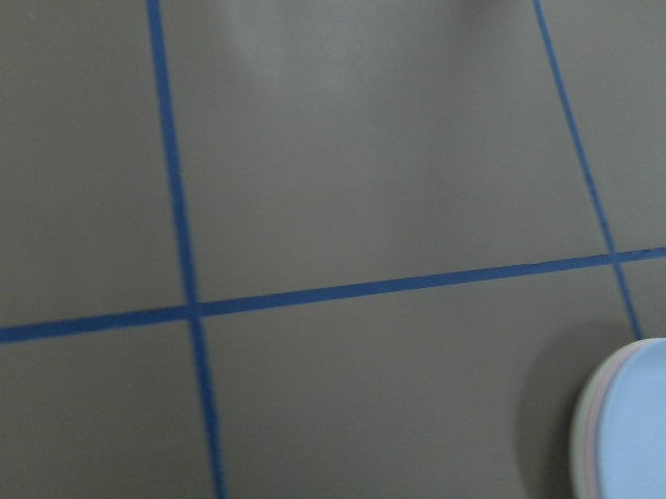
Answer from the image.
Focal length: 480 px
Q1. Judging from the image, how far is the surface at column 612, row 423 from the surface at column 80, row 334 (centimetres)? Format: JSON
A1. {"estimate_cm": 41.5}

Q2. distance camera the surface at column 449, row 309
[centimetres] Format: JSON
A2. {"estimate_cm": 39.8}

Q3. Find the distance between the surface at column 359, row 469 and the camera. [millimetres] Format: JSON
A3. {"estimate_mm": 345}

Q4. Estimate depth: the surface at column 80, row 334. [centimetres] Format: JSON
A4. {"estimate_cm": 31.3}

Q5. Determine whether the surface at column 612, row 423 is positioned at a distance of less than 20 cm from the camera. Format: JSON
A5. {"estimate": false}

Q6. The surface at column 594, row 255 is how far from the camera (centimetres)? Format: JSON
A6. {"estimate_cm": 46.0}

